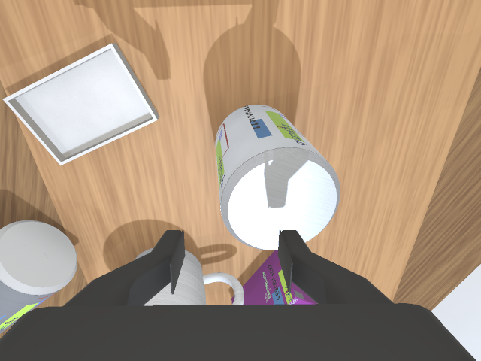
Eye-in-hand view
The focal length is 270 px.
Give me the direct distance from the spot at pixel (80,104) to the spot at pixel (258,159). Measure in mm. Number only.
168
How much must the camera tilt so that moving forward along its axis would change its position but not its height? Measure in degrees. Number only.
61
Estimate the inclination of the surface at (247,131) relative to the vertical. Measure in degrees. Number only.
0
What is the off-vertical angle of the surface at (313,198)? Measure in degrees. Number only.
90
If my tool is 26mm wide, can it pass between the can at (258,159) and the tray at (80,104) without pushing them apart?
yes
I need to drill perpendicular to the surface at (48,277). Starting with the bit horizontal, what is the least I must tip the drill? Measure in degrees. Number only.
0
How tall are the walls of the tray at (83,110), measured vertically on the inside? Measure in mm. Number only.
9
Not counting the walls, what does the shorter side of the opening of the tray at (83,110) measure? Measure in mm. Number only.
57
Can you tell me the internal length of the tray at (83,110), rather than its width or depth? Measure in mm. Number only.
91
